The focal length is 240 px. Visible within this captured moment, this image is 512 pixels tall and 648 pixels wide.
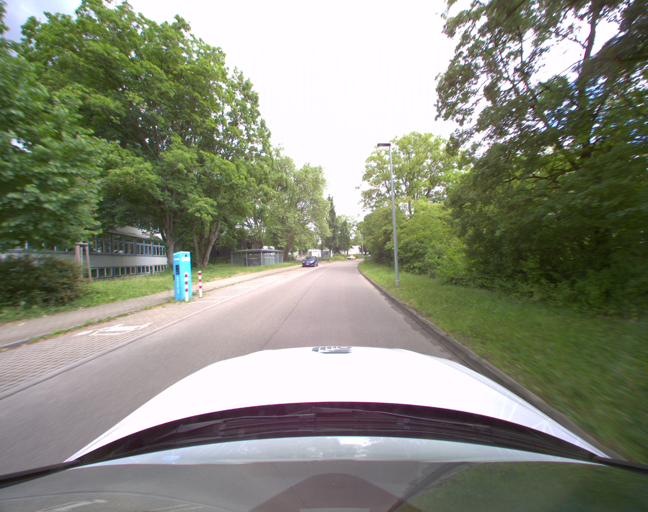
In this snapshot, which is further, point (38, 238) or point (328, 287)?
point (328, 287)

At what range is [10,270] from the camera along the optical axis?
678 cm

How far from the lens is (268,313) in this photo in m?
6.64

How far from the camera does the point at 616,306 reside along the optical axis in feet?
16.7

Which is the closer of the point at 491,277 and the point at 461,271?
the point at 491,277

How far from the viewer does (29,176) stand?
5591 millimetres

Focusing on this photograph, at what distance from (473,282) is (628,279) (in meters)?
4.53

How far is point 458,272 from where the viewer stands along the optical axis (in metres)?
10.5

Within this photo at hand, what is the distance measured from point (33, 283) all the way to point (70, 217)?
3.26 m

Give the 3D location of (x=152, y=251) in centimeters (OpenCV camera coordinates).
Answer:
(-2684, -53, 3699)

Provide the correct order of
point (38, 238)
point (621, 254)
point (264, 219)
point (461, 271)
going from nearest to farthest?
point (621, 254) < point (38, 238) < point (461, 271) < point (264, 219)

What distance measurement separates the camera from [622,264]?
504 centimetres

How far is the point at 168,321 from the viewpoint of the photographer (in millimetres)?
5990

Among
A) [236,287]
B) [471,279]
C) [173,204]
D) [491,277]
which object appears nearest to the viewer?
[491,277]

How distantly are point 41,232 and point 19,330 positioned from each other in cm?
227

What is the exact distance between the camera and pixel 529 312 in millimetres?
5232

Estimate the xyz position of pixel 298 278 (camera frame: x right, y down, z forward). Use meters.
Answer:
(-2.07, 1.65, 16.81)

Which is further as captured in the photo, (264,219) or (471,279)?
(264,219)

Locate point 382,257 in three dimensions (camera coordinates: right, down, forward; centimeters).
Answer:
(630, 32, 2855)

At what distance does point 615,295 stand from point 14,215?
13607 millimetres

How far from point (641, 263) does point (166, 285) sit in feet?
51.8

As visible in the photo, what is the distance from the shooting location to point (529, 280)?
7.38 m

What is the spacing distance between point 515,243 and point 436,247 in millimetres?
5551
